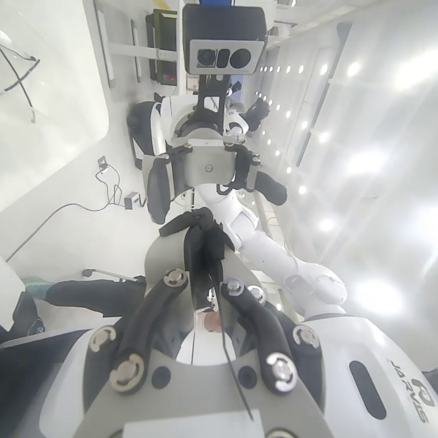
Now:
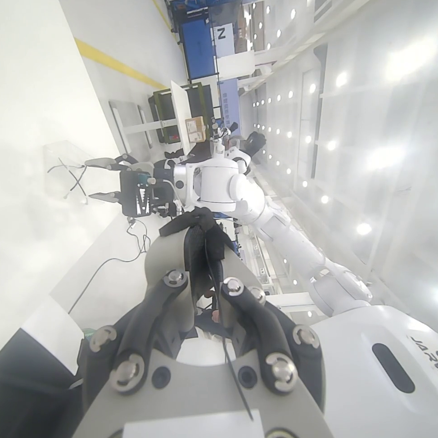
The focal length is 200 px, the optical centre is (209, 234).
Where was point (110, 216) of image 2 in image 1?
[72, 149]
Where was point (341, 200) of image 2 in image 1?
[315, 195]
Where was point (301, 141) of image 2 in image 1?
[297, 125]
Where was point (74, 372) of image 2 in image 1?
[7, 329]
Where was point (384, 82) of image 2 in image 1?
[389, 85]
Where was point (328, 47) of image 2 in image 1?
[352, 27]
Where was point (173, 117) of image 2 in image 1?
[173, 49]
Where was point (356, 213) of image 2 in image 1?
[325, 210]
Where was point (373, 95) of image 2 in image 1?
[377, 97]
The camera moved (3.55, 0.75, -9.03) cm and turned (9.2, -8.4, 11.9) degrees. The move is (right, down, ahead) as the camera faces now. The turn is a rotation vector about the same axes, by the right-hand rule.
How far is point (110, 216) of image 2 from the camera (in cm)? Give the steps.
In image 1: (72, 149)
Lens distortion: small
With the camera's turn undone = (72, 149) rotated by (-9.2, 8.4, -11.9) degrees = (106, 213)
Parallax in x = 106 − 110 = -4 px, too small to triangulate
Estimated depth ≈ 51.4 cm
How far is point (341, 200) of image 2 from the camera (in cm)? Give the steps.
In image 1: (315, 195)
Lens distortion: small
With the camera's turn undone = (315, 195) rotated by (-9.2, 8.4, -11.9) degrees = (344, 200)
Parallax in x = 344 − 341 = 3 px, too small to triangulate
Estimated depth ≈ 453.7 cm
